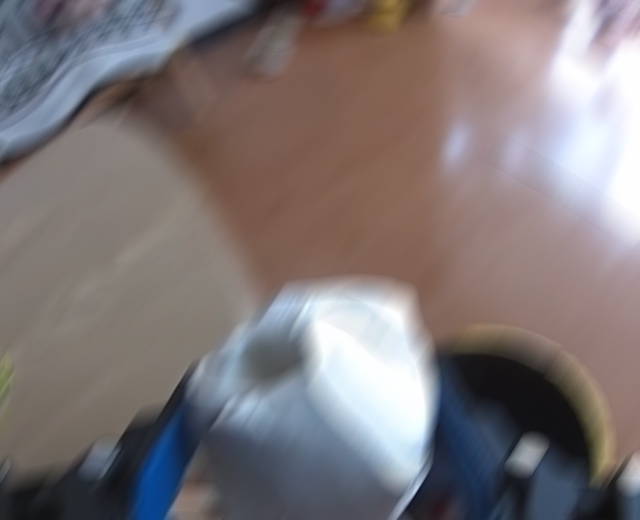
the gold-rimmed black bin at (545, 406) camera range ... 34.9 centimetres
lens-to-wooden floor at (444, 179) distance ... 86.8 centimetres
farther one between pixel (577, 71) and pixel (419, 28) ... pixel (419, 28)
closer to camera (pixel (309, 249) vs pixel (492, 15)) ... pixel (309, 249)
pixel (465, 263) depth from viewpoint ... 72.0 centimetres
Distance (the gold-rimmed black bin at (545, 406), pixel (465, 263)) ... 39.9 centimetres
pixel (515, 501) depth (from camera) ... 5.9 centimetres
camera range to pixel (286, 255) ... 82.5 centimetres
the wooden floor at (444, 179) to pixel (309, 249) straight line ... 34.7 centimetres
